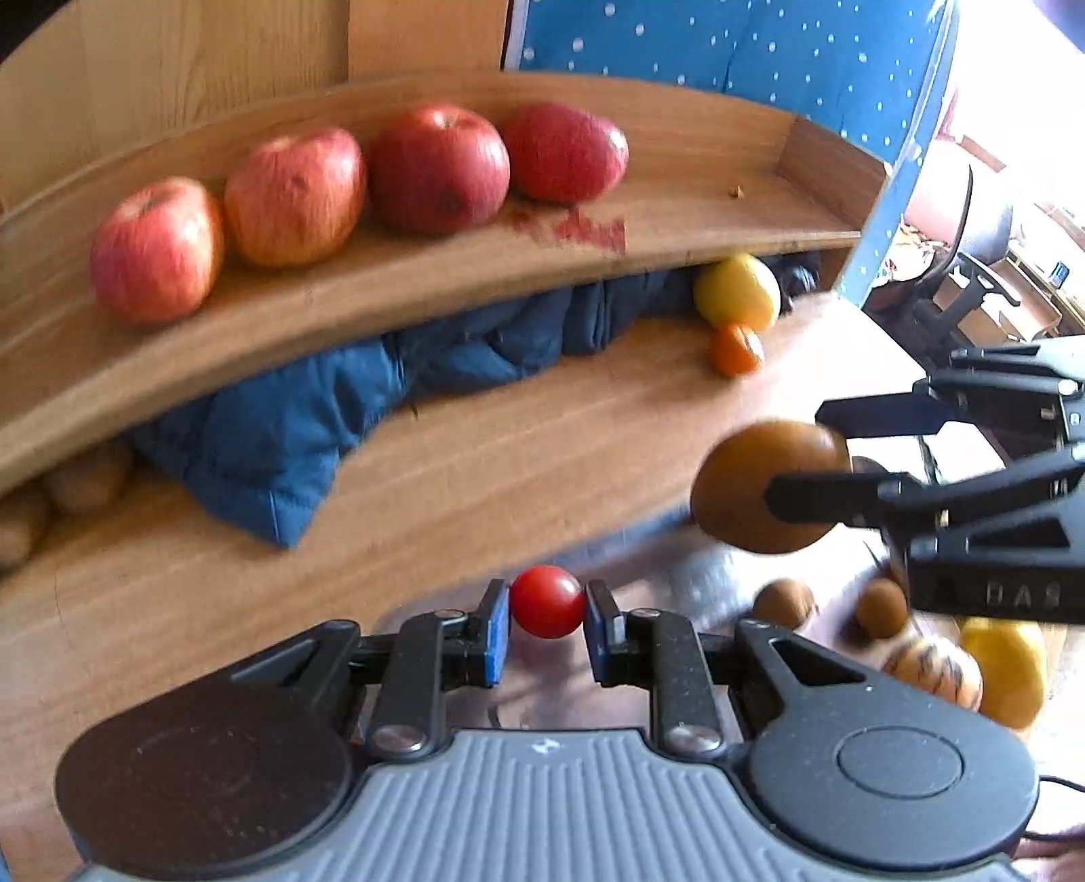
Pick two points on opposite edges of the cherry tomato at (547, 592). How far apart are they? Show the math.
True size ≈ 2.3 cm
Opposite edges: (547, 565), (547, 638)
Size in pixels = 638 − 565 = 73 px
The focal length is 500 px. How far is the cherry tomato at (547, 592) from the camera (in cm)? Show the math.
Depth = focal length × true size / size in pixels = 500 × 2.3 / 73 = 15.8 cm
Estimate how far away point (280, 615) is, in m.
0.17
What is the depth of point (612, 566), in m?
0.20
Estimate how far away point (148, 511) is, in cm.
18.3
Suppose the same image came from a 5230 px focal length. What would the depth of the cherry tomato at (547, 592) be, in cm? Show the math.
Depth = focal length × true size / size in pixels = 5230 × 2.3 / 73 = 164.8 cm
